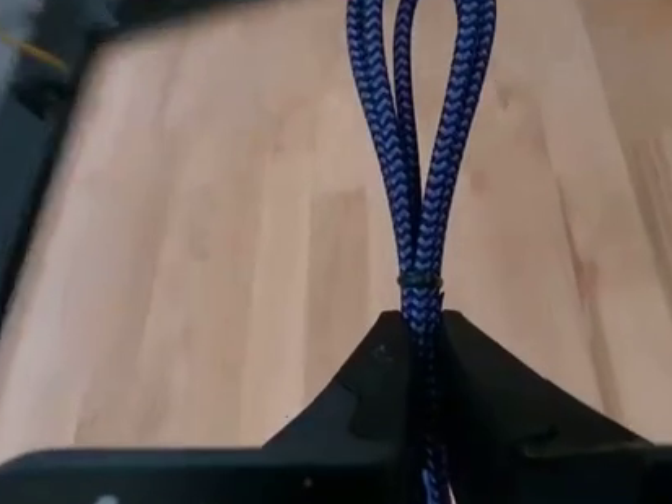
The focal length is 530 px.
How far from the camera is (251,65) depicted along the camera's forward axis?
54.7 cm

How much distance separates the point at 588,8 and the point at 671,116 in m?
0.13

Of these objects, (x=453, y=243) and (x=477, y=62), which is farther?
(x=453, y=243)

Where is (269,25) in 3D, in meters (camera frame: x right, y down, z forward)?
(-0.071, -0.243, 0.566)

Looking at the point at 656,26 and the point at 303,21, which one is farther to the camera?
the point at 303,21

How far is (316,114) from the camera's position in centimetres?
48.0

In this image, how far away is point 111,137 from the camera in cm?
57.0

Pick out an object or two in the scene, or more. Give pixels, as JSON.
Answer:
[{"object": "small tie", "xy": [415, 285]}]

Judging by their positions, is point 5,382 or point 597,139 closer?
point 597,139

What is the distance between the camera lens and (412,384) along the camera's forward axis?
78 mm

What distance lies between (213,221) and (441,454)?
1.303 ft

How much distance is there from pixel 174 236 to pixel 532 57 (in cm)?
34.0

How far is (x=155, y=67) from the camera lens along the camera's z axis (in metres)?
0.60

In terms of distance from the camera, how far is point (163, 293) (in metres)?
0.45

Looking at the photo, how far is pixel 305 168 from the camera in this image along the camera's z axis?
45.5 centimetres

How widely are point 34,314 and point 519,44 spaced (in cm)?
48.5

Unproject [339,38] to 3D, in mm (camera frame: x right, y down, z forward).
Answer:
(4, -211, 518)

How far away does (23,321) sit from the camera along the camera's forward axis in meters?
0.49
